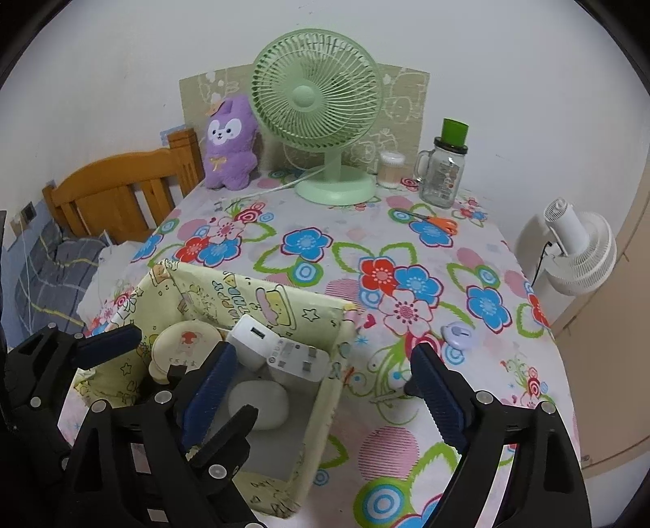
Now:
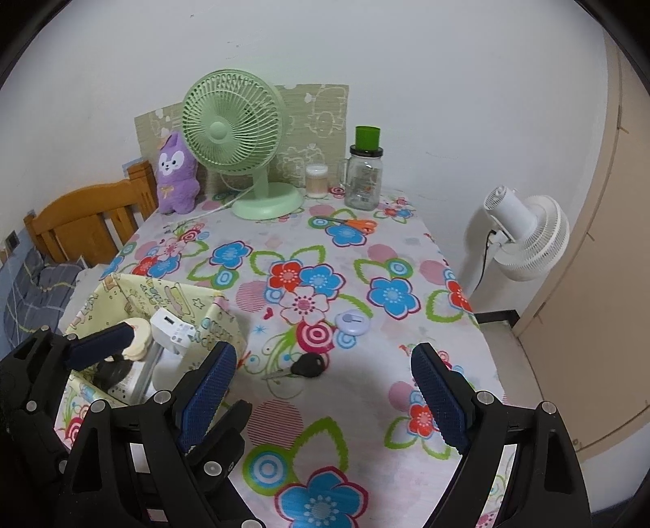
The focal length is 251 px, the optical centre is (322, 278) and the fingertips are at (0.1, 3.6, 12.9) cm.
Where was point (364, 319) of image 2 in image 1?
[471, 332]
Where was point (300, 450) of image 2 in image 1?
[416, 479]
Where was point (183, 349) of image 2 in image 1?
[284, 376]
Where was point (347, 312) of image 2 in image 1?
[453, 324]
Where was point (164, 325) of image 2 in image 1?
[251, 340]
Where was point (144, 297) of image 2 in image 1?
[213, 297]
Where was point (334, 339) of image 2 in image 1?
[443, 354]
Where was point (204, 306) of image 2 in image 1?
[318, 319]
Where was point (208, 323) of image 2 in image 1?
[347, 349]
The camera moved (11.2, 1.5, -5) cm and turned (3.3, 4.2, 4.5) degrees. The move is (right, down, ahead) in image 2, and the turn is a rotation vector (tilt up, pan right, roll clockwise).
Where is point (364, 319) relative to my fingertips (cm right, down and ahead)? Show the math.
Same point in image 1: (471, 332)
Lens distortion: too large to triangulate
Depth: about 32.0 cm
Right of the camera: about 5.5 cm
Down from the camera: about 5.4 cm
Offset = (right, down, depth) - fingertips = (5.5, 5.4, 32.0) - (0.1, 3.6, 12.9) = (5.4, 1.8, 19.1) cm
Between the fingers? no
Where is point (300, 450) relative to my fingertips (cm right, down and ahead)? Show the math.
Same point in image 1: (416, 479)
Lens distortion: too large to triangulate
Depth: about 20.8 cm
Right of the camera: about -2.3 cm
Down from the camera: about 17.3 cm
Offset = (right, down, depth) - fingertips = (-2.3, 17.3, 20.8) - (0.1, 3.6, 12.9) = (-2.4, 13.7, 7.9) cm
Between the fingers? no
